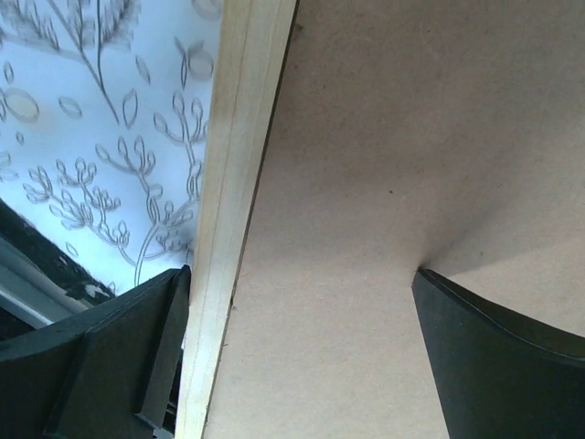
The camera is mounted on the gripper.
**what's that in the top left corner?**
a white surface with plant line drawings

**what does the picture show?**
two dark gripper fingers are on either side of a light wooden strip along a plain brown panel, with a white leafy-patterned surface off to the left.

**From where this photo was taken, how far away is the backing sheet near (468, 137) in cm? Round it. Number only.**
12

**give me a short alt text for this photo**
a close-up of a brown board with a pale wooden edge, with dark gripper fingers at the bottom corners.

